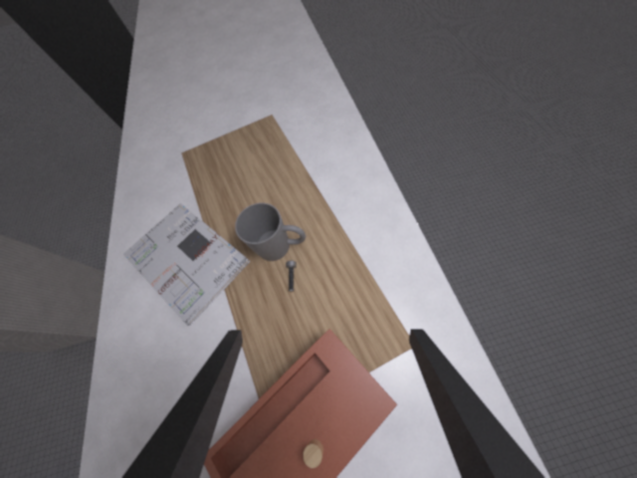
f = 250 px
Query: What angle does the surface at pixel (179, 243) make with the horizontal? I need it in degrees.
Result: 0°
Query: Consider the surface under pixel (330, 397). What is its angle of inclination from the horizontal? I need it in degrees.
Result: 0°
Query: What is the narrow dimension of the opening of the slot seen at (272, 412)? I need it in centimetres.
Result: 3 cm
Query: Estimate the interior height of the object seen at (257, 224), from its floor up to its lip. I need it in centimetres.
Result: 8 cm
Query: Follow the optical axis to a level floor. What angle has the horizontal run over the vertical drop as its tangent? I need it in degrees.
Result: 26°
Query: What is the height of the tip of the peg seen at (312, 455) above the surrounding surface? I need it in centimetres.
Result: 2 cm
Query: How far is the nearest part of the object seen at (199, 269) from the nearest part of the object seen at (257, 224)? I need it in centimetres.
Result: 2 cm
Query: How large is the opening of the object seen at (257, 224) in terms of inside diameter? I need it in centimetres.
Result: 7 cm
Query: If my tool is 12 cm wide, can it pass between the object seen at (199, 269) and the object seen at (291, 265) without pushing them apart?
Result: no
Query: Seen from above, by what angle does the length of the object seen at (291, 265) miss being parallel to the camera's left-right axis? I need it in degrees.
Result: 87°
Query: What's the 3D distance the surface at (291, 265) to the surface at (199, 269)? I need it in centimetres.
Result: 17 cm
